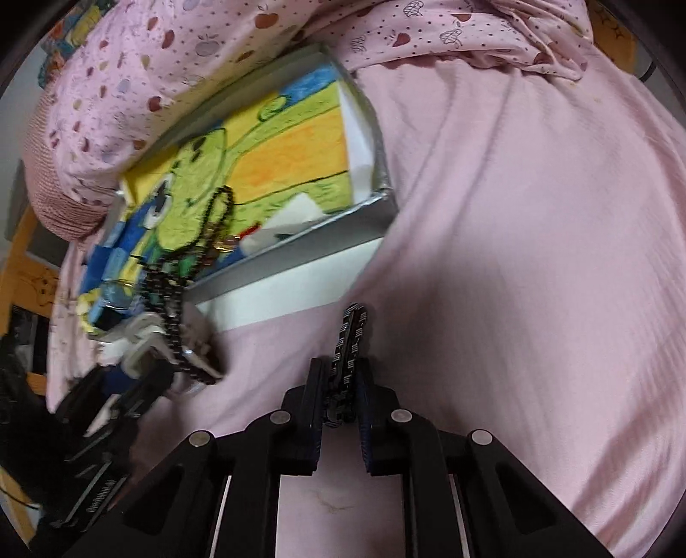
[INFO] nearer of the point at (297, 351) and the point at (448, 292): The point at (448, 292)
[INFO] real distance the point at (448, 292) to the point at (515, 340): 37mm
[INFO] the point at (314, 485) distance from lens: 108mm
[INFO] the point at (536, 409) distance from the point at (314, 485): 109mm
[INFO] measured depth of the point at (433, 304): 108mm
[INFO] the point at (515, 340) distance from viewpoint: 90mm
